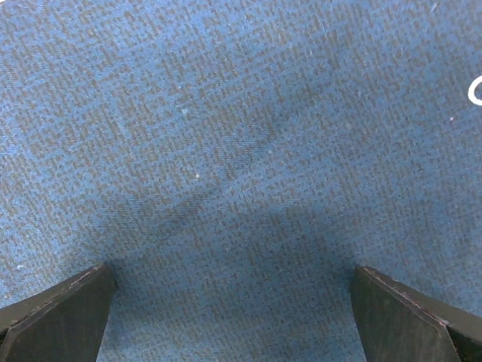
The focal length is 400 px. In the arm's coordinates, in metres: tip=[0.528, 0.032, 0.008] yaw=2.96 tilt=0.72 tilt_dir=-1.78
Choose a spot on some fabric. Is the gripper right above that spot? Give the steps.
Fabric: pixel (232, 271)
Spot straight below the gripper: (228, 272)
Error right in the picture: about 0.002 m
Error up in the picture: about 0.000 m
Picture right, in the arm's axes = (cos(yaw), sin(yaw)) = (cos(2.96), sin(2.96)) = (-0.984, 0.181)
Picture up, in the arm's axes = (-sin(yaw), cos(yaw)) = (-0.181, -0.984)
Move = error right * picture right + error up * picture up = 0.002 * (-0.984, 0.181) + 0.000 * (-0.181, -0.984) = (-0.002, 0.000) m
Goal = tip + move = (0.528, 0.032) + (-0.002, 0.000) = (0.526, 0.032) m
Distance to move = sqrt((-0.002)^2 + 0.000^2) = 0.002 m
Lined up (within 0.02 m)? 0.002 < 0.02, so yes
